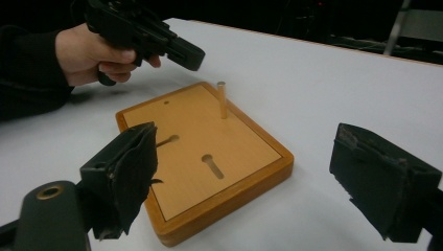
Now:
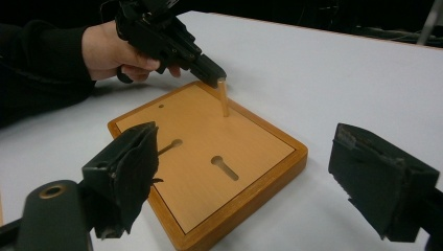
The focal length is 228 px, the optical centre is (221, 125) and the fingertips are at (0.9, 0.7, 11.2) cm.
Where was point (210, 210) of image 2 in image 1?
[192, 203]
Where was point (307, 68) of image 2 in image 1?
[283, 75]
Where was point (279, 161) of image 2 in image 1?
[264, 166]
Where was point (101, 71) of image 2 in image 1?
[79, 74]
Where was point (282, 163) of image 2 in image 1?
[267, 168]
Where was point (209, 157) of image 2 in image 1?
[200, 154]
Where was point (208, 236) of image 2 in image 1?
[187, 226]
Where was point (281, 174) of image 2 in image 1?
[263, 178]
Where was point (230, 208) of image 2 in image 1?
[210, 203]
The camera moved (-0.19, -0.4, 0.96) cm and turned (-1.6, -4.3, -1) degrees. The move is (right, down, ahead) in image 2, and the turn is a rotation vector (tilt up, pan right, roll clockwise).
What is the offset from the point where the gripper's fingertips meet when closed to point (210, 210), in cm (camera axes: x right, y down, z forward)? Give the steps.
In image 1: (192, 203)
Lens distortion: small, but the parallax is too slight for a reliable depth
Depth by eye: about 15.1 cm
Right of the camera = (x - centre x) * depth / focal length = (210 - 221) * 15.1 / 228 = -0.7 cm
Down from the camera = (y - centre y) * depth / focal length = (210 - 125) * 15.1 / 228 = 5.6 cm
From the fingertips = (right, down, depth) - fingertips = (-0.7, 5.6, 15.1) - (0.9, 0.7, 11.2) = (-1.6, 4.9, 3.9) cm
If I closed now, would that point be between the fingertips? no
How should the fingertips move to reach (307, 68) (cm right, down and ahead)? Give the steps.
In image 1: (283, 75)
Lens distortion: small
With the camera's turn undone = (283, 75) rotated by (1.6, 4.3, 1) degrees = (303, 68)
Parallax in x = 303 - 307 = -4 px, too small to triangulate
Depth by eye: about 31.8 cm
Right of the camera: about 12.2 cm
Down from the camera: about -8.0 cm
From the fingertips = (right, down, depth) - fingertips = (12.2, -8.0, 31.8) - (0.9, 0.7, 11.2) = (11.3, -8.7, 20.6) cm
If I closed now, would that point be between the fingertips? no
